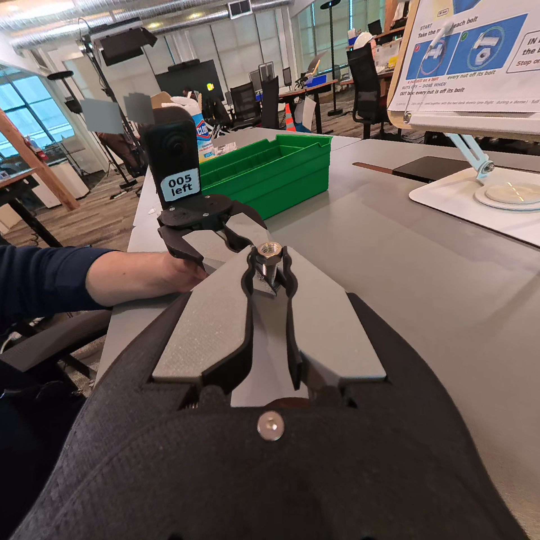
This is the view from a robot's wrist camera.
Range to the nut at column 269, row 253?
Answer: About 14.7 cm.
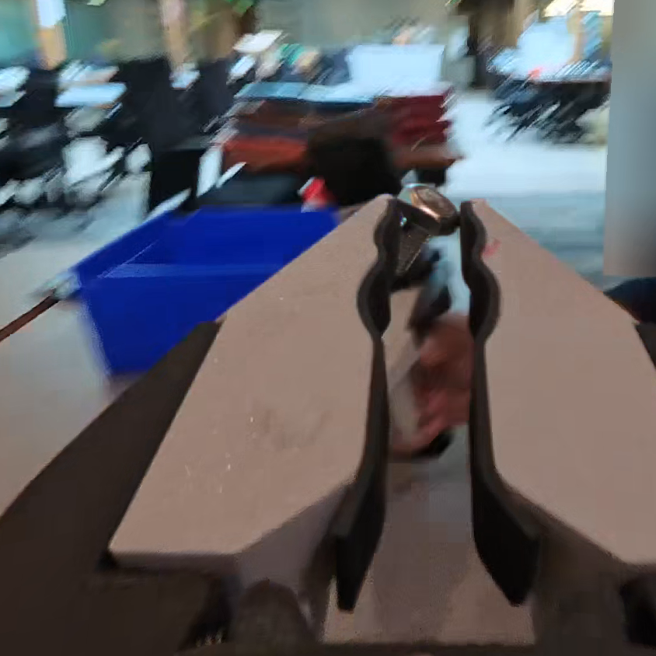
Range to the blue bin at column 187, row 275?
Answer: About 54.2 cm.
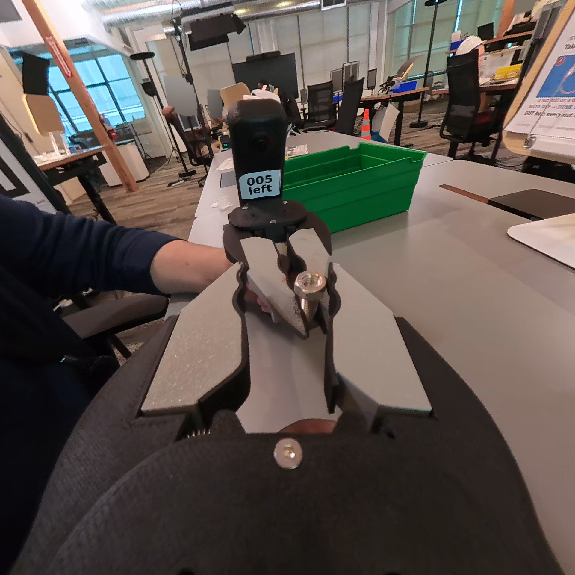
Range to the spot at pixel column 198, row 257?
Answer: About 34.7 cm.
